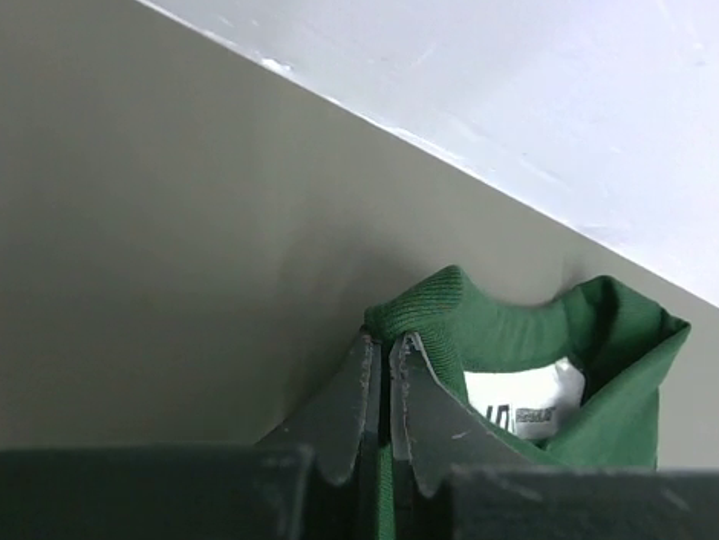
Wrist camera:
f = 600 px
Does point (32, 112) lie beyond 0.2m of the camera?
no

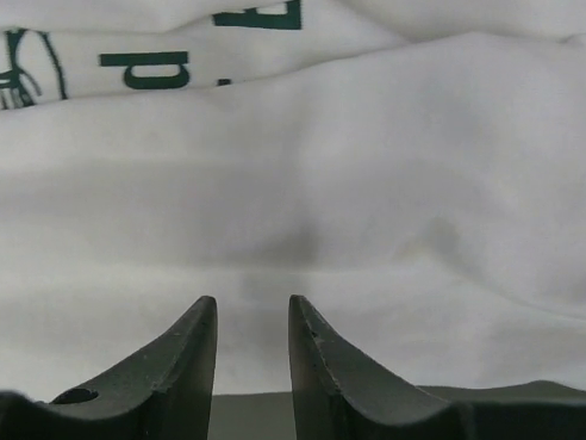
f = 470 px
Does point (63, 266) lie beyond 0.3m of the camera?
no

